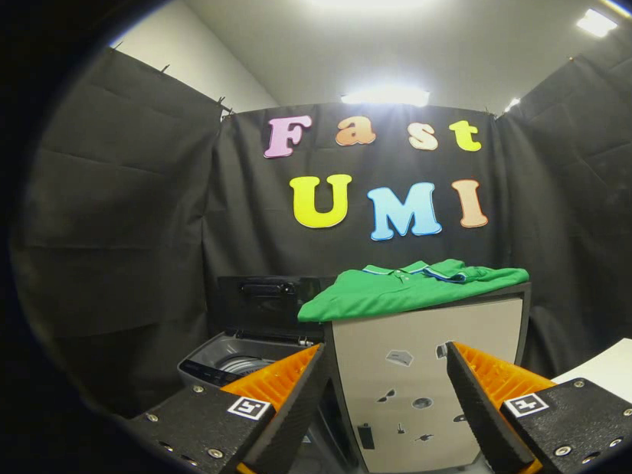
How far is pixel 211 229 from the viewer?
47.58 inches

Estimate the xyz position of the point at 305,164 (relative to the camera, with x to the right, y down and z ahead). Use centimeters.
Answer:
(-7.8, -45.5, 134.2)

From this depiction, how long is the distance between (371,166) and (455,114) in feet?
2.28

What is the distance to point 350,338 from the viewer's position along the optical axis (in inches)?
15.82

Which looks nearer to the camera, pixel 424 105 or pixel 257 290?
pixel 257 290

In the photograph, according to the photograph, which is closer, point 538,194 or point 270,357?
point 270,357

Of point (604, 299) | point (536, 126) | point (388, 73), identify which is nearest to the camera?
point (604, 299)

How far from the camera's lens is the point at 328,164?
1326mm

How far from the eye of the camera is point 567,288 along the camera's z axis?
1.976 feet

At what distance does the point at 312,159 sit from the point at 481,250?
1051 mm

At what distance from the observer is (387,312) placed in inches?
14.82

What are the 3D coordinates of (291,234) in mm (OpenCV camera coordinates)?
(-124, -13, 1252)

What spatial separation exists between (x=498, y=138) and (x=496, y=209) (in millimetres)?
525

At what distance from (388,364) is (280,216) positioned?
39.93 inches

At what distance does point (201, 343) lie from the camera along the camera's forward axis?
1.02 meters

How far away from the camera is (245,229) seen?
1.25 m

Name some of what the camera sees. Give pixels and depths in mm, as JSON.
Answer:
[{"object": "green shirt", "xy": [416, 289], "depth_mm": 400}, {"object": "cabinet", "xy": [423, 385], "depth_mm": 363}, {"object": "washing machine", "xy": [243, 366], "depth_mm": 664}]

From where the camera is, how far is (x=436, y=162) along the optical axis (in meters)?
1.16
